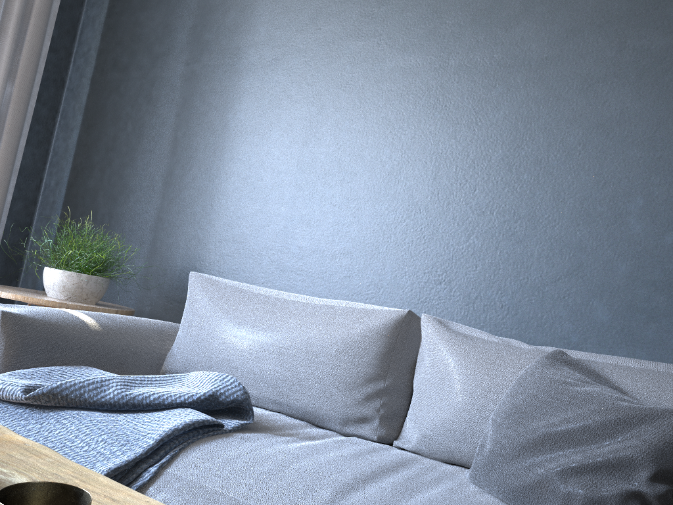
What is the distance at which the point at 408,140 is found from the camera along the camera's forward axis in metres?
2.09

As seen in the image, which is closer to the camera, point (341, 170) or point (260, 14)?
point (341, 170)

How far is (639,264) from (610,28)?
75cm

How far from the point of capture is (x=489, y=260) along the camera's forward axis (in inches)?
74.1

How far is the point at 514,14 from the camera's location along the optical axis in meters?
1.98

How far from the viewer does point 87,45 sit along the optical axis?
3.08 meters

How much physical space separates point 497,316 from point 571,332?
0.22 metres

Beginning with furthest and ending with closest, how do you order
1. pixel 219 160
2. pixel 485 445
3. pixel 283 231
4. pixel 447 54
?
pixel 219 160 → pixel 283 231 → pixel 447 54 → pixel 485 445

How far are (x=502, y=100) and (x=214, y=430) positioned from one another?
139 centimetres

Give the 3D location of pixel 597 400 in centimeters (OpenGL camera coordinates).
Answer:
(49, -26, -110)

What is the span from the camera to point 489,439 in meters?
1.26

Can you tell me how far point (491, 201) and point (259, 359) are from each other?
0.90 meters

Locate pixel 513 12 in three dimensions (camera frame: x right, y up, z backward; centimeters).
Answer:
(60, 85, -198)

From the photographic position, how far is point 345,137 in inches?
87.4

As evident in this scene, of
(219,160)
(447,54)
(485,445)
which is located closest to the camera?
(485,445)

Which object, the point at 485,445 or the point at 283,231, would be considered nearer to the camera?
the point at 485,445

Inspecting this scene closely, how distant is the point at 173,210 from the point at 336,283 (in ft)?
2.96

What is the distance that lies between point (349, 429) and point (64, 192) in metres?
2.11

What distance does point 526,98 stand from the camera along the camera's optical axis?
1911mm

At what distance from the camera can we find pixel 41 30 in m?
2.73

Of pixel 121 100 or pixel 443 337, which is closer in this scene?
pixel 443 337

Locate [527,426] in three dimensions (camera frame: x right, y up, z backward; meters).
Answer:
(0.38, -0.33, -1.17)

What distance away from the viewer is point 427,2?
215 centimetres
